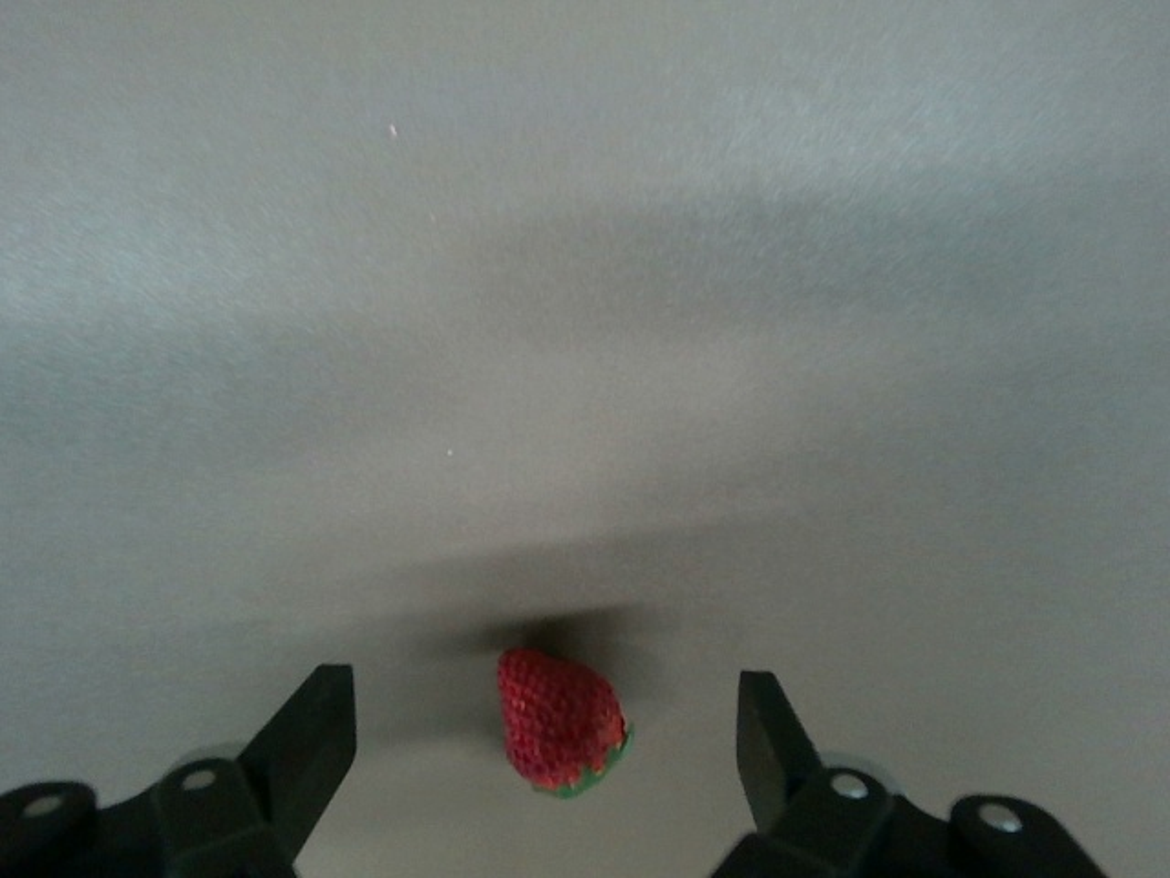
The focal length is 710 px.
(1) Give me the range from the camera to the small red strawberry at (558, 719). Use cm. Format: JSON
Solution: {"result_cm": 17.1}
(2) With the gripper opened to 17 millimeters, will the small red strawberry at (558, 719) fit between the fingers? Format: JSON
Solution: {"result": false}
